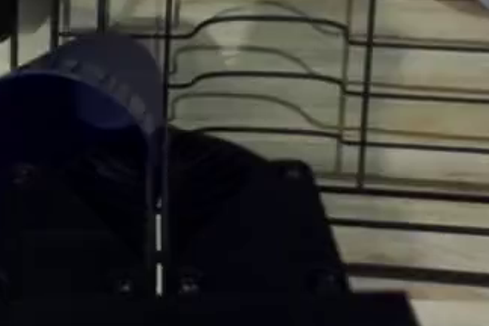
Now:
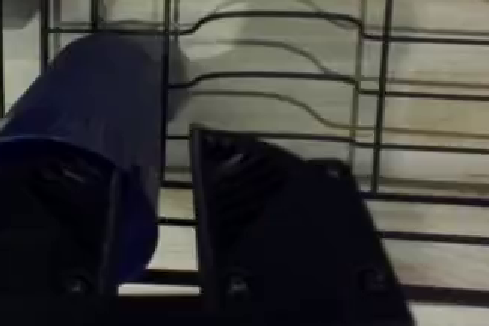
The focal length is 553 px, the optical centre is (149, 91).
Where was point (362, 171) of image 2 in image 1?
[349, 169]
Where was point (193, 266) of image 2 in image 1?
hidden
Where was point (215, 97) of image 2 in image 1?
[209, 98]
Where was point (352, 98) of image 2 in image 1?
[339, 100]
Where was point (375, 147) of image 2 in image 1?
[360, 146]
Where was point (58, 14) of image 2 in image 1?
[67, 19]
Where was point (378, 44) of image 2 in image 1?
[362, 50]
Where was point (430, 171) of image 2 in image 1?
[413, 169]
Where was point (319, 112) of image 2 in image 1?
[308, 113]
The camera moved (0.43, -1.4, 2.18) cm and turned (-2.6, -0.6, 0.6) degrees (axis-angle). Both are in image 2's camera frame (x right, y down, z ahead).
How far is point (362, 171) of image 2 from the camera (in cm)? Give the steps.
Same point in image 1: (349, 169)
Lens distortion: small
Without the rotation = (349, 169) rotated by (2.6, 0.6, -0.6) degrees = (355, 142)
Shift in y = 142 - 171 = -29 px
Pixels from centre = 142 - 91 = 51 px
Depth = (focal length * move down - pixels from centre * move ahead) / shift = (553 * (-1.4) - 51 * 2.18) / (-29) = (-774.2 - 111.18) / (-29) = -885.38 / (-29) = 30.5 cm
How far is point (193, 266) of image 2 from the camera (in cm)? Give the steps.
Same point in image 1: hidden, so can't triangulate
Depth ≈ 31.8 cm
